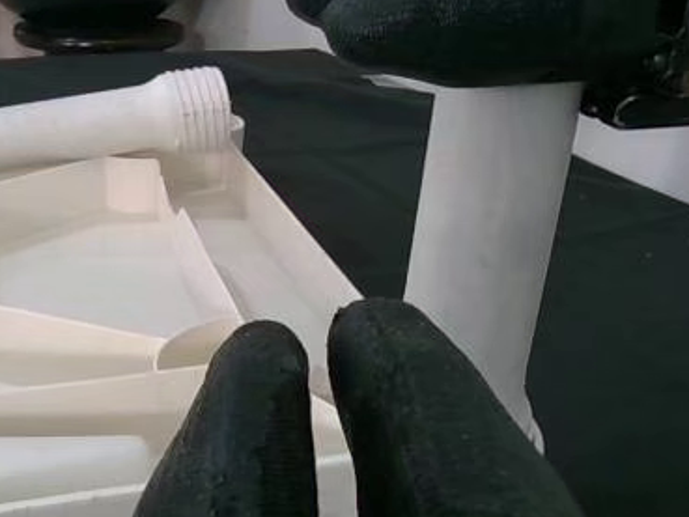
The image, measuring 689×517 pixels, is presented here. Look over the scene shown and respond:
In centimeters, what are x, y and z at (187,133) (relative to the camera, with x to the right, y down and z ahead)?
(-9.1, -7.2, 43.6)

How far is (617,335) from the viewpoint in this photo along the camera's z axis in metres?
0.356

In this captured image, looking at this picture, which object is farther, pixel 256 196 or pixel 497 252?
pixel 256 196

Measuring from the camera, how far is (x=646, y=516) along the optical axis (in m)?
0.250

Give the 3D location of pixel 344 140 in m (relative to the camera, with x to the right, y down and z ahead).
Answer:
(-0.001, -0.091, 0.597)

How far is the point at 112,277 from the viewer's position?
0.352 metres

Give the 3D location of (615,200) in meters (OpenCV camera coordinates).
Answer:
(0.181, -0.039, 0.531)

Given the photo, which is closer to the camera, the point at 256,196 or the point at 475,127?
the point at 475,127

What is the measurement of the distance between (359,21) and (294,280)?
0.219 metres

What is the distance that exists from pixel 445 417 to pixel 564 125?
0.430 feet

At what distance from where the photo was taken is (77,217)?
408 mm

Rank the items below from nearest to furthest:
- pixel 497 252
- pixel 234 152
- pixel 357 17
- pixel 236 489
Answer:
pixel 236 489 → pixel 357 17 → pixel 497 252 → pixel 234 152

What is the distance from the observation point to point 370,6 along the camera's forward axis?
14.6cm

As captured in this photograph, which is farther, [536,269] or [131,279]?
[131,279]

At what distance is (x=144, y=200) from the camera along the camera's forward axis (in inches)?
16.74

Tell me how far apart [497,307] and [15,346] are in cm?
16.8

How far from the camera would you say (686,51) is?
0.165 meters

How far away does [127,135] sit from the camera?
0.433 metres

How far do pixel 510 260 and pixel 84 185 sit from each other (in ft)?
0.966

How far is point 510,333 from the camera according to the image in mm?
205

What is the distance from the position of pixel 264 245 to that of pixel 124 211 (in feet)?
0.288

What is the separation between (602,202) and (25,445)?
421 mm

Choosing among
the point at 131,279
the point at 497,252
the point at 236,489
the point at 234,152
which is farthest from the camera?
the point at 234,152
